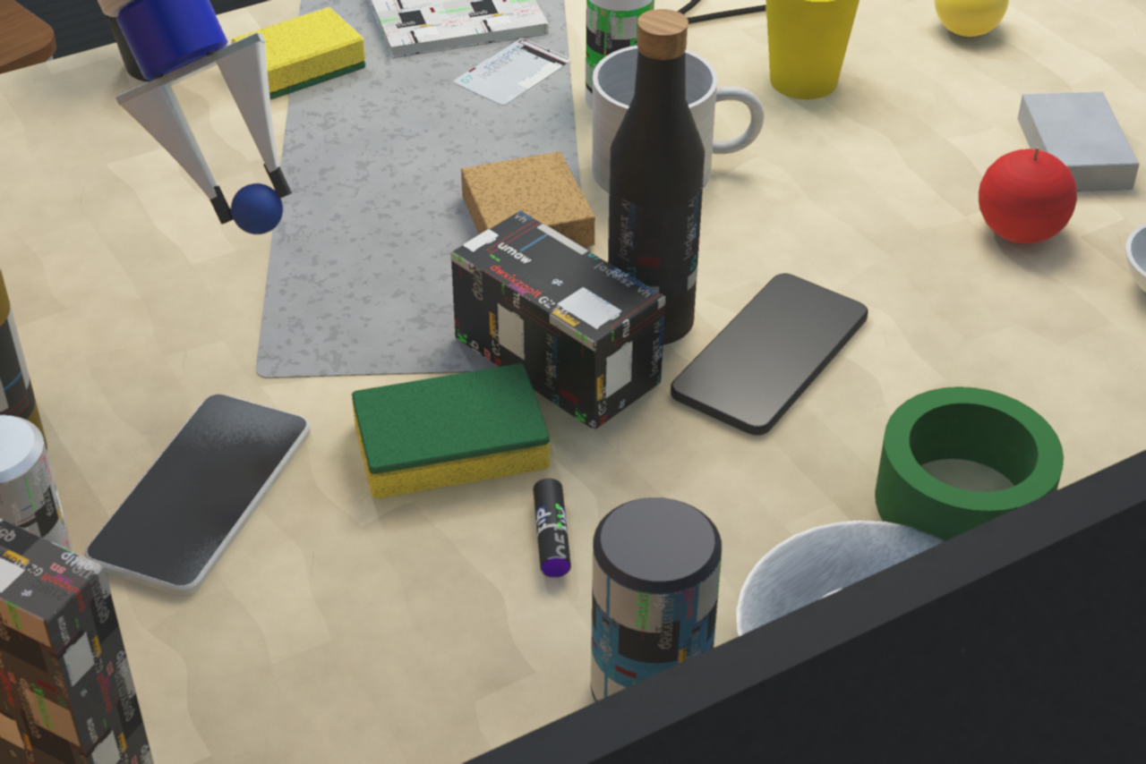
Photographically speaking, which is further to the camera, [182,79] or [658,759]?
[182,79]

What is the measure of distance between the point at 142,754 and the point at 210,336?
37.9 cm

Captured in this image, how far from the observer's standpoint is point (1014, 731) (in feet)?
2.407

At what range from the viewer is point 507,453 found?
1.114m

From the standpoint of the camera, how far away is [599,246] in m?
1.300

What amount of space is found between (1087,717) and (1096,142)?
697mm

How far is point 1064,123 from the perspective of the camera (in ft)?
4.513

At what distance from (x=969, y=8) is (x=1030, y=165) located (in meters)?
0.254

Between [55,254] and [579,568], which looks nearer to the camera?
[579,568]

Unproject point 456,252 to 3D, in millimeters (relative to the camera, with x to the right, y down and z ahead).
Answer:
(-75, -83, 1172)

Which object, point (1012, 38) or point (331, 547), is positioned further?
point (1012, 38)

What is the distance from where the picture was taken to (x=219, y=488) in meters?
1.108

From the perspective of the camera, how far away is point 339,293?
4.127 ft

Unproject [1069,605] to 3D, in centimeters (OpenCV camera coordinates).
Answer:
(18.8, 8.5, 69.0)

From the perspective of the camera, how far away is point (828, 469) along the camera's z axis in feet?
3.721

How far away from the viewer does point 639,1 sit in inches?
53.44

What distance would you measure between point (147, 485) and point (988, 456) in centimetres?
51.9
